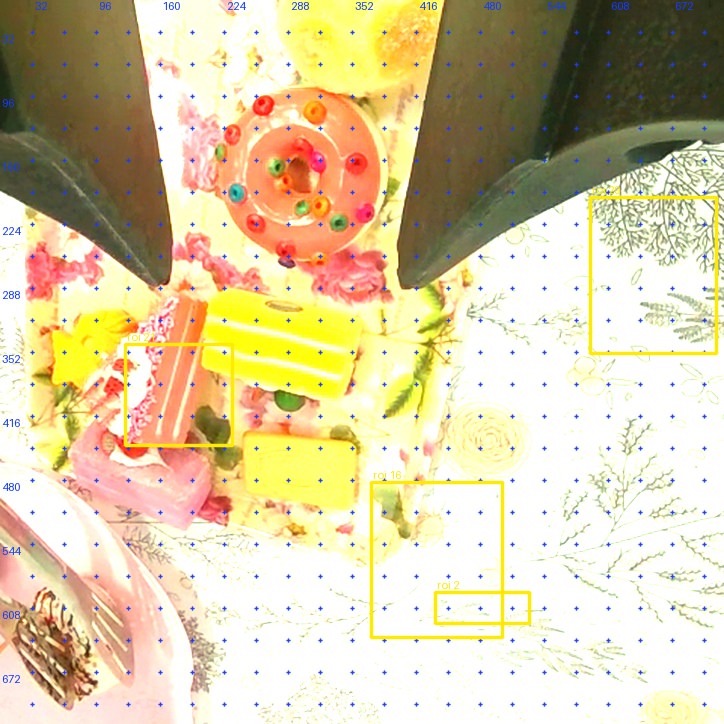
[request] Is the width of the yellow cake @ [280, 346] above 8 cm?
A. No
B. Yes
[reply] A
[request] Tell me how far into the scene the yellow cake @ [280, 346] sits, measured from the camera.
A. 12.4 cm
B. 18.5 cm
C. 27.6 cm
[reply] C
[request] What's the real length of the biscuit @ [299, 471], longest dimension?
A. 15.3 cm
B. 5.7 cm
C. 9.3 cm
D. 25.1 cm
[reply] B
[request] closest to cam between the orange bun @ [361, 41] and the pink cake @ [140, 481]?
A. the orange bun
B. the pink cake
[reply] A
